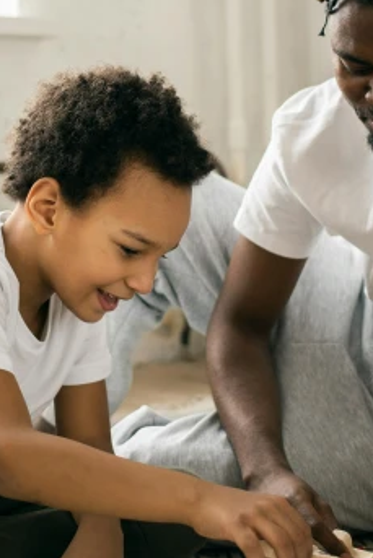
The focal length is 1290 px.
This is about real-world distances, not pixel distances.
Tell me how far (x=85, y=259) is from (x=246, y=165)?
1.96 meters

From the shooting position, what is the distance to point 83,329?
1428mm

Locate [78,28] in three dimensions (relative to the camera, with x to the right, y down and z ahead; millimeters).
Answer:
(-245, -574, 2907)

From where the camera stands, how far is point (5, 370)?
47.3 inches

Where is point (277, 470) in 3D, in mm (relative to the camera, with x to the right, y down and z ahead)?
(104, 220, 1515)

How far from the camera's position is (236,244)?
5.65 ft

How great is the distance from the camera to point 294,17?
3.26m

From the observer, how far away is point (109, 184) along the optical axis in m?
1.25

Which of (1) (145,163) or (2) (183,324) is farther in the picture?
(2) (183,324)

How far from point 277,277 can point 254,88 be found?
1605 millimetres

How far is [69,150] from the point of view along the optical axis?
50.1 inches

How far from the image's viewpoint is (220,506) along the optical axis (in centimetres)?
111

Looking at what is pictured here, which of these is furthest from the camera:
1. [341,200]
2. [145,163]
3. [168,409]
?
[168,409]

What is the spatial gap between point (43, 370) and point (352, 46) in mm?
483

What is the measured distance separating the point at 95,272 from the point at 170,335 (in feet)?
6.21

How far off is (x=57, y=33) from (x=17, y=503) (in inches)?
64.4

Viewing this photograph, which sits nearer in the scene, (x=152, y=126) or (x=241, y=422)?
(x=152, y=126)

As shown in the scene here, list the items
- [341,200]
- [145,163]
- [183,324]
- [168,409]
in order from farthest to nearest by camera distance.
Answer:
[183,324]
[168,409]
[341,200]
[145,163]

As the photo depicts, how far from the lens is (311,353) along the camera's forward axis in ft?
5.58

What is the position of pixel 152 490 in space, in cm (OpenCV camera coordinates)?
(-3, 18, 114)

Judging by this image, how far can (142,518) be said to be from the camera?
115cm

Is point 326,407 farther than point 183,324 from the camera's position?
No

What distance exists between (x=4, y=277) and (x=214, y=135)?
75.9 inches
